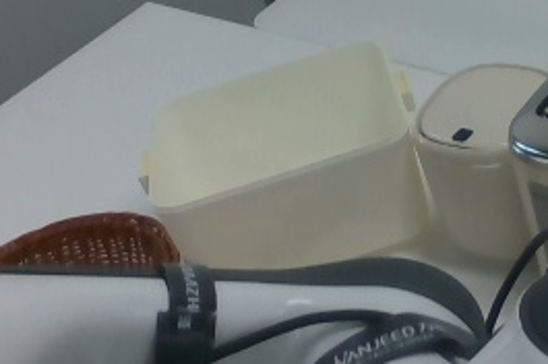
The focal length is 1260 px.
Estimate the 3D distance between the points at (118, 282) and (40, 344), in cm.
5.2
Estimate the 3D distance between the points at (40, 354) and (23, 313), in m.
0.02
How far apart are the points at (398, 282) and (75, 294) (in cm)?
14.1
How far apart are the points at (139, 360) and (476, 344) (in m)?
0.15
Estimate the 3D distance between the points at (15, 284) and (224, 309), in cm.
8.8
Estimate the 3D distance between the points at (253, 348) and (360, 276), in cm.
5.8
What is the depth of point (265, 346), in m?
0.55
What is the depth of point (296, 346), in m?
0.55
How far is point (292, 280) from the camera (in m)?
0.57
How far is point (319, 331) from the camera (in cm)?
54.7
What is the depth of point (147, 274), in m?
0.54
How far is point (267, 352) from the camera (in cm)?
55.1
